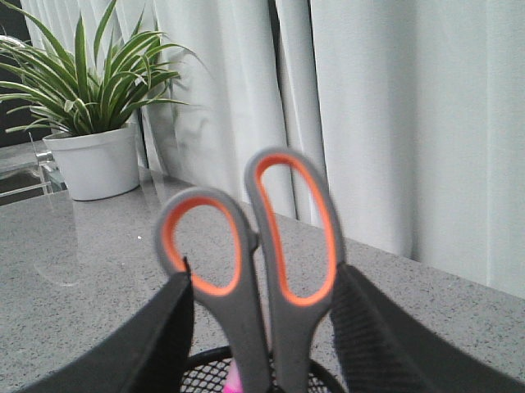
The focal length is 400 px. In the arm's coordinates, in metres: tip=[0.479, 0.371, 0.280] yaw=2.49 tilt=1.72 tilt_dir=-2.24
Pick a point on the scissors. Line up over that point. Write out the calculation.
Scissors: at (247, 328)
Going straight down, the gripper lands at: (269, 304)
Gap right in the picture ≈ -0.006 m
Gap up in the picture ≈ -0.003 m
Picture right, in the arm's axes = (cos(yaw), sin(yaw)) = (cos(2.49), sin(2.49)) = (-0.795, 0.606)
Picture up, in the arm's axes = (-sin(yaw), cos(yaw)) = (-0.606, -0.795)
Move = gap right × picture right + gap up × picture up = -0.006 × (-0.795, 0.606) + (-0.003) × (-0.606, -0.795) = (0.007, -0.001) m
New position = tip + move = (0.479, 0.371) + (0.007, -0.001) = (0.486, 0.370) m
Distance to move = √(0.007² + (-0.001)²) = 0.007 m
Lined up before the move (within 0.02 m)? 0.007 < 0.02, so yes
